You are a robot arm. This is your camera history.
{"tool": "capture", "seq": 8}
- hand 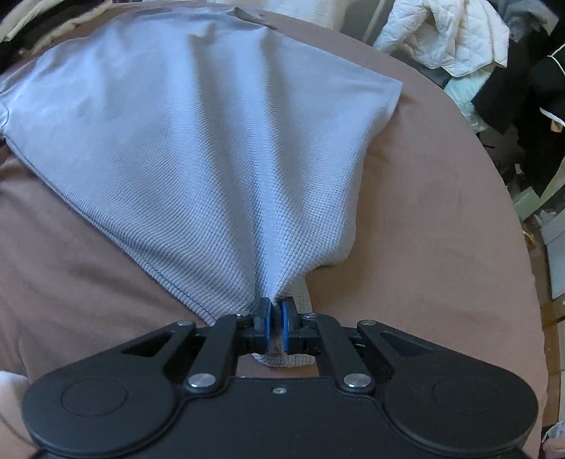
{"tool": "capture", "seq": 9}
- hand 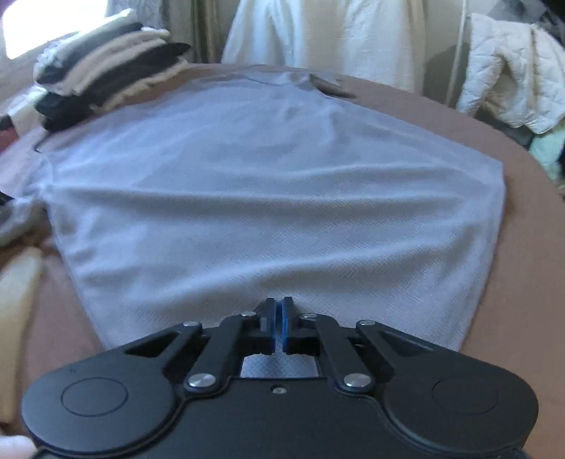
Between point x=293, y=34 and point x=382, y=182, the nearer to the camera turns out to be point x=382, y=182.
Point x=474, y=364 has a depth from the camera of 53mm.
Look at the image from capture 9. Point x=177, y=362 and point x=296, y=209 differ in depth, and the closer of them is point x=177, y=362.
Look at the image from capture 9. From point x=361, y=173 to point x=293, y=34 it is 980mm.
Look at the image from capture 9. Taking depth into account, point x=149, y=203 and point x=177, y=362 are 200mm apart.
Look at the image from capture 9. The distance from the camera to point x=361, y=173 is 251mm.
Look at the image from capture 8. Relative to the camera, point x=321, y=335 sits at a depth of 80mm.
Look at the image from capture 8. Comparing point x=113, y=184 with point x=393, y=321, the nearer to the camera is point x=113, y=184.
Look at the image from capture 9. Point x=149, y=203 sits 226mm from the camera.
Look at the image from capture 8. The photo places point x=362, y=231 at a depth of 190mm.
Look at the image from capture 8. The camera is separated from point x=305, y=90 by 213mm.
